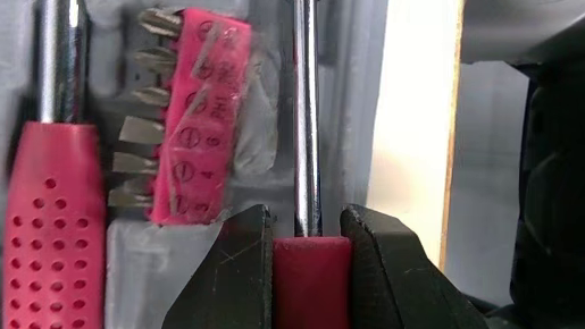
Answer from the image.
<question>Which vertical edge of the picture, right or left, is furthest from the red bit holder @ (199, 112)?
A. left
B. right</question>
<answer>B</answer>
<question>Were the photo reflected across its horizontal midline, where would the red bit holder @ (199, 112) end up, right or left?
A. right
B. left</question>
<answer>B</answer>
